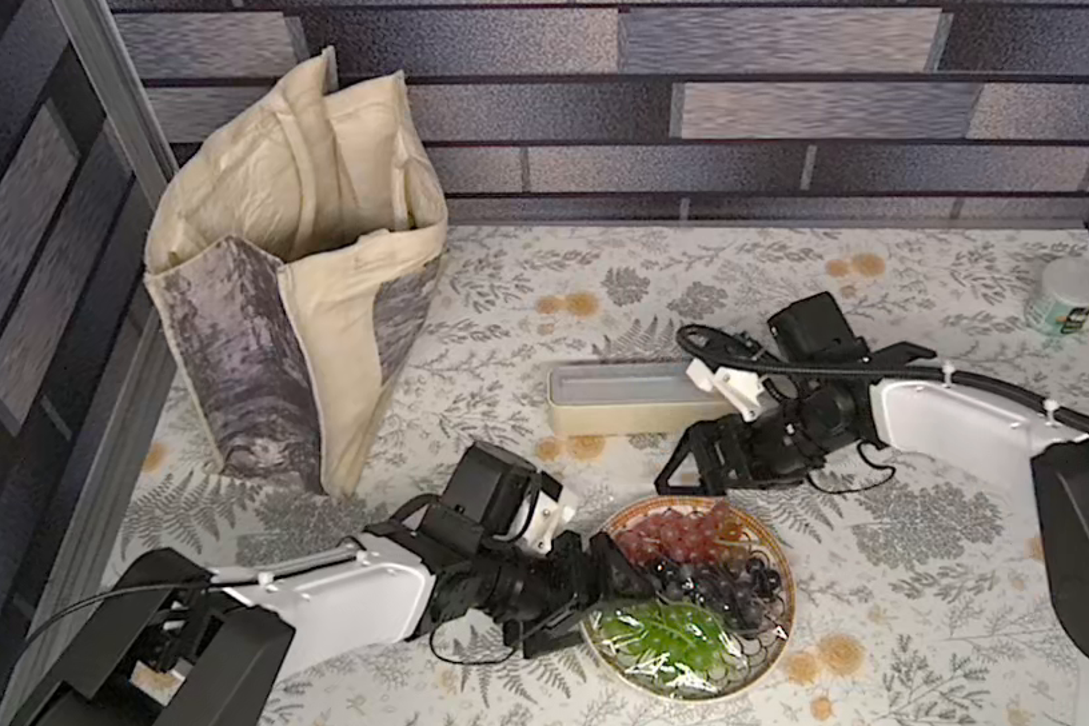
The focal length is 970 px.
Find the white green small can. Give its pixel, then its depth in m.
(1070, 288), 1.085 m
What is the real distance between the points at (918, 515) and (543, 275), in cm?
51.2
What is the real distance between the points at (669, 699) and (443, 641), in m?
0.219
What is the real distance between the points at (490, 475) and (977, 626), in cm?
49.9
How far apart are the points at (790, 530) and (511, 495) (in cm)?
34.9
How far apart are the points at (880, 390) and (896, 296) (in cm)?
48.8
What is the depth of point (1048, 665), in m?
0.883
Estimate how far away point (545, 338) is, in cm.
112.7
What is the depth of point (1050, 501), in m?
0.542
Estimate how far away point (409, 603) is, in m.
0.649
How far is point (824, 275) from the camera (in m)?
1.193
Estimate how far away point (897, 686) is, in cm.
87.3
